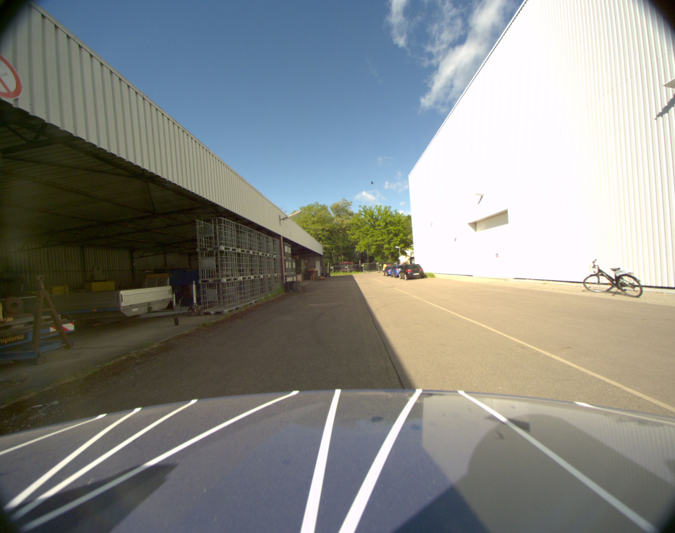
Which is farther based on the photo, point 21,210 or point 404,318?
point 21,210

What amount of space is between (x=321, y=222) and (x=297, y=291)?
38.9 metres

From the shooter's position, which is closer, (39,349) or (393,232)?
(39,349)

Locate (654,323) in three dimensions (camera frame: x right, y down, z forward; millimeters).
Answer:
(6792, 1223, 5070)

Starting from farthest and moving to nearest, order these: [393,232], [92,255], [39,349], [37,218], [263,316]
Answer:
[393,232], [92,255], [37,218], [263,316], [39,349]

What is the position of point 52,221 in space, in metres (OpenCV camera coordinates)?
(-13.92, -2.18, 11.86)

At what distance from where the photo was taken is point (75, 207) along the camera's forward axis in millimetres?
10590

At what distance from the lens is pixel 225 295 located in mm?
9614

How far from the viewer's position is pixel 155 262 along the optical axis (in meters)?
23.5

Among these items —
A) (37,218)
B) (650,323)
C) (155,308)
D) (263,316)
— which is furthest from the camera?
(37,218)

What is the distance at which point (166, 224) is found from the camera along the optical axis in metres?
15.1

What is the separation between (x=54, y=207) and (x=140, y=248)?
1217 cm

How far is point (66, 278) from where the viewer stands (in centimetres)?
1598

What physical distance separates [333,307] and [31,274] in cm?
1840

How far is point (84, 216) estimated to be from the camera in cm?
1181

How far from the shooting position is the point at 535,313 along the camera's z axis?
22.2 feet

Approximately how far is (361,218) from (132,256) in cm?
3954

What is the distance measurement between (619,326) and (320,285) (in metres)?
18.8

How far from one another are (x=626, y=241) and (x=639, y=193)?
1.63 m

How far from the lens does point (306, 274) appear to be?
113 feet

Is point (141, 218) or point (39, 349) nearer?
point (39, 349)

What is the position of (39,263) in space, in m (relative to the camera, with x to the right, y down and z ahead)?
(-18.08, -0.19, 14.67)

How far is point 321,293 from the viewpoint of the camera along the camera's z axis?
15.9 metres
